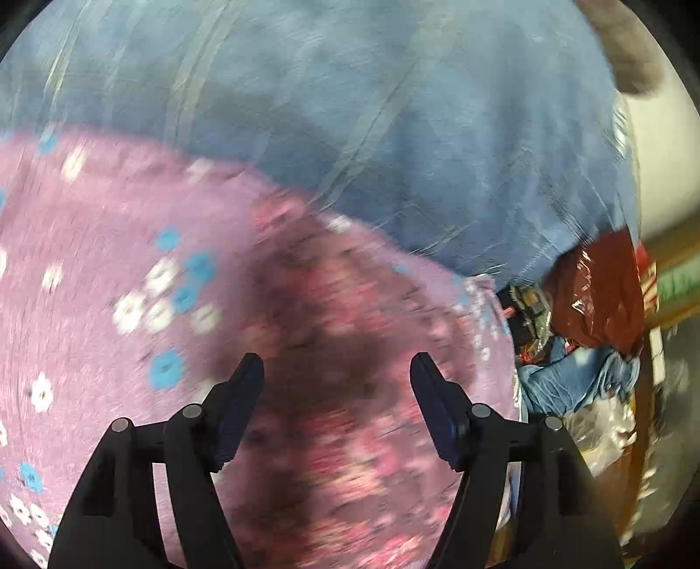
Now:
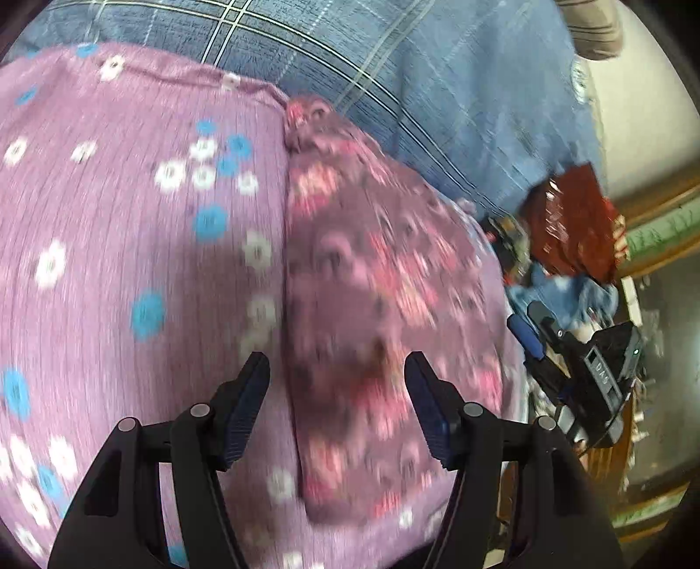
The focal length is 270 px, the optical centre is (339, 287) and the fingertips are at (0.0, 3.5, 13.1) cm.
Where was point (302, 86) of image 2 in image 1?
[283, 168]
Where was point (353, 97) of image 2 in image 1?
[345, 179]
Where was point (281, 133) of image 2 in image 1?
[249, 242]
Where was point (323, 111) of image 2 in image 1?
[290, 215]
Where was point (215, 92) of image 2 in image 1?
[182, 185]
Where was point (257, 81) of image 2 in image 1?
[229, 167]
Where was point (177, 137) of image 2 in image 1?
[139, 256]
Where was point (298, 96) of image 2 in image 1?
[267, 194]
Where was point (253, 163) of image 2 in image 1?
[215, 288]
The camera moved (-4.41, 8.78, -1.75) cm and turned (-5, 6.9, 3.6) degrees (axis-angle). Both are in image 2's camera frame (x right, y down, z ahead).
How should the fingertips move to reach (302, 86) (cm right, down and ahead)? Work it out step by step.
In image 1: (283, 168)
Lens distortion: large, but it has little effect on this depth
Without the rotation = (283, 168) rotated by (5, -6.9, -3.6) degrees = (236, 139)
Disparity in x = 236 - 302 = -66 px
Pixels from centre = 236 - 339 = -103 px
Depth = (focal length × move right - pixels from centre × move ahead) / disparity = (270 × (-4.41) - (-103) × (-1.75)) / (-66) = (-1190.7 - 180.25) / (-66) = -1370.95 / (-66) = 20.8 cm
Right of the camera ≈ -3.5 cm
Down from the camera ≈ -19.7 cm
Offset = (right, down, depth) - fingertips = (-3.5, -19.7, 20.8) - (0.0, 3.5, 13.1) = (-3.5, -23.2, 7.7) cm
Would the fingertips close on that exact spot? no
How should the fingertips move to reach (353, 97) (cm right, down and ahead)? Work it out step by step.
In image 1: (345, 179)
Lens distortion: too large to triangulate
Depth by eye ≈ 24.0 cm
Right of the camera ≈ 1.6 cm
Down from the camera ≈ -20.7 cm
Offset = (right, down, depth) - fingertips = (1.6, -20.7, 24.0) - (0.0, 3.5, 13.1) = (1.6, -24.2, 10.9) cm
Would the fingertips close on that exact spot? no
